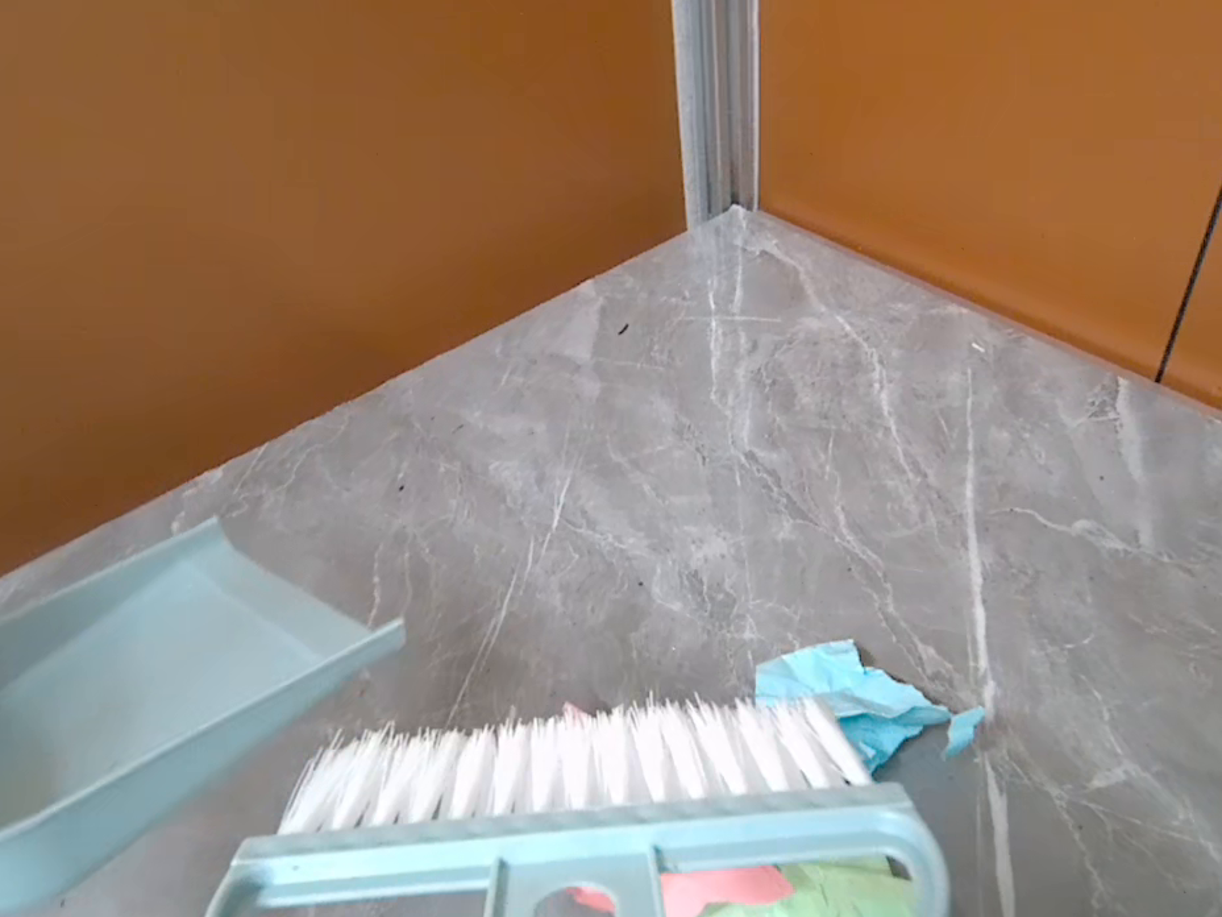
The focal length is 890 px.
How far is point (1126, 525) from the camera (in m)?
0.394
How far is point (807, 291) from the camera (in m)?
0.565
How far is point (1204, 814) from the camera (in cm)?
30.2
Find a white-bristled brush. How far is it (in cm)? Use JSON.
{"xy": [648, 752], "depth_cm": 13.5}
